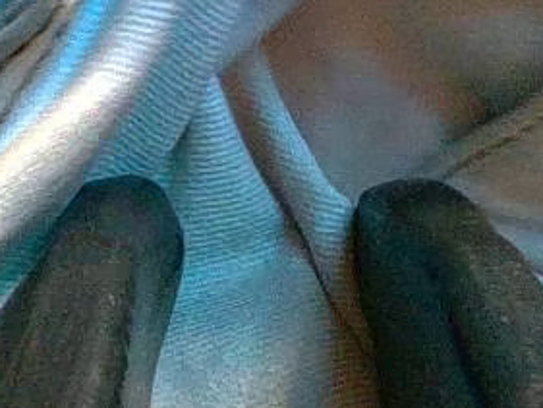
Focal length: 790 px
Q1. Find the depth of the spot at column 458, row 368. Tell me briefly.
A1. That's 6.8 centimeters.

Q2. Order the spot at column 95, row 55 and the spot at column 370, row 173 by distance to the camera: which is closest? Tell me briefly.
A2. Closer: the spot at column 95, row 55

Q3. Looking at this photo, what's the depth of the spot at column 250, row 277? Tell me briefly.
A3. I'd estimate 10.2 centimeters.

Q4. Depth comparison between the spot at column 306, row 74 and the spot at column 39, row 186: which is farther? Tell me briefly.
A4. The spot at column 306, row 74 is deeper.

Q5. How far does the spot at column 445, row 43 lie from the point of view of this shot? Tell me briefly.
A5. 9.1 centimeters or so.

